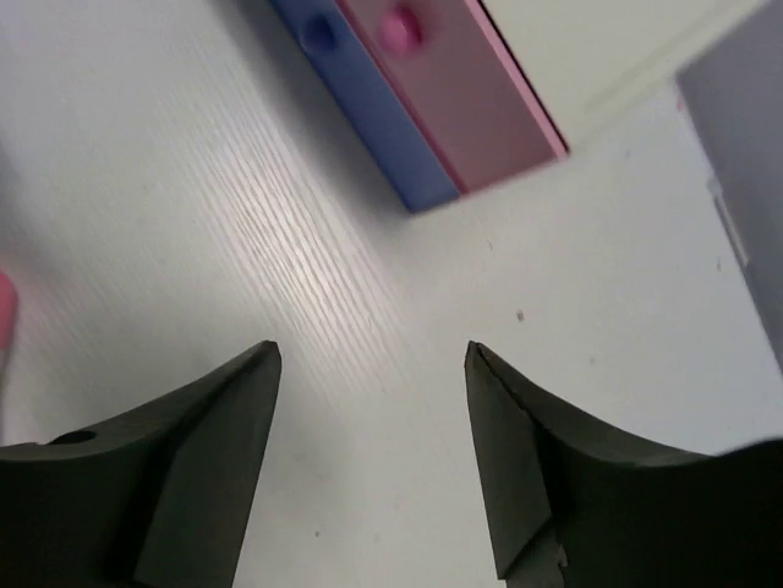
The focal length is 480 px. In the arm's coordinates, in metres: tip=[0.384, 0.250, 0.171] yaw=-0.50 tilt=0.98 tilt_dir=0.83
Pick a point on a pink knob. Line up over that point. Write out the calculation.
Pink knob: pixel (400, 30)
Going straight down, the gripper lands at: (298, 338)
Offset right in the image ≈ 0.018 m
Offset up in the image ≈ 0.124 m
Image right, in the arm's axes = (cos(yaw), sin(yaw)) = (cos(-0.50), sin(-0.50)) = (0.878, -0.479)
Image up, in the arm's axes = (-sin(yaw), cos(yaw)) = (0.479, 0.878)
Move = offset right × image right + offset up × image up = 0.018 × (0.878, -0.479) + 0.124 × (0.479, 0.878) = (0.075, 0.100) m
New position = tip + move = (0.384, 0.250) + (0.075, 0.100) = (0.459, 0.350) m
Distance to move = √(0.075² + 0.100²) = 0.125 m
Lined up to begin with (within 0.02 m)? 0.125 ≥ 0.02, so no
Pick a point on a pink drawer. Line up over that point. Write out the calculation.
Pink drawer: pixel (458, 82)
Going straight down, the gripper lands at: (298, 338)
Offset right in the image ≈ 0.039 m
Offset up in the image ≈ 0.103 m
Image right, in the arm's axes = (cos(yaw), sin(yaw)) = (cos(-0.50), sin(-0.50)) = (0.878, -0.479)
Image up, in the arm's axes = (-sin(yaw), cos(yaw)) = (0.479, 0.878)
Move = offset right × image right + offset up × image up = 0.039 × (0.878, -0.479) + 0.103 × (0.479, 0.878) = (0.084, 0.072) m
New position = tip + move = (0.384, 0.250) + (0.084, 0.072) = (0.468, 0.322) m
Distance to move = √(0.084² + 0.072²) = 0.111 m
Lined up to begin with (within 0.02 m)? 0.111 ≥ 0.02, so no
